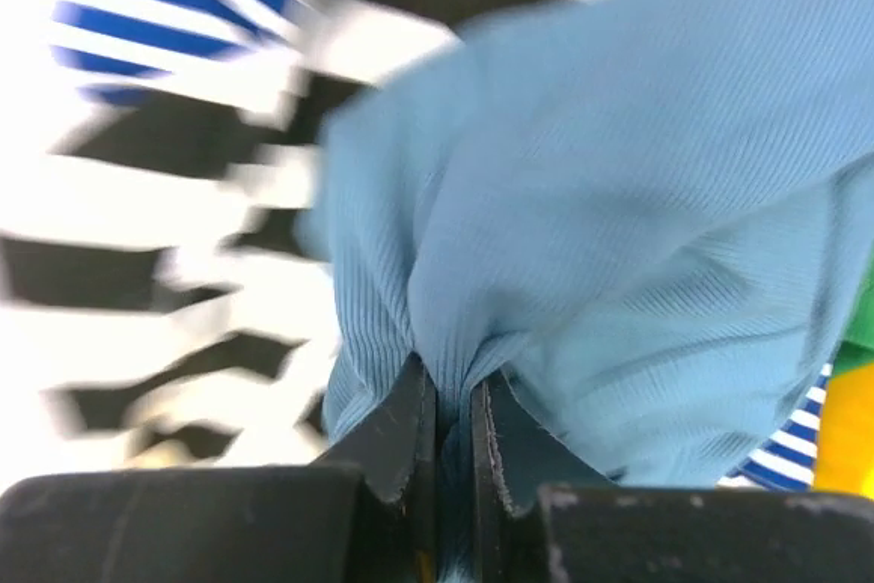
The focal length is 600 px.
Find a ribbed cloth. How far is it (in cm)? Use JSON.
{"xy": [618, 204], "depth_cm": 13.9}
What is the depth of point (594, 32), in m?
0.14
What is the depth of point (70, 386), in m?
0.15
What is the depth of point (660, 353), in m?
0.16
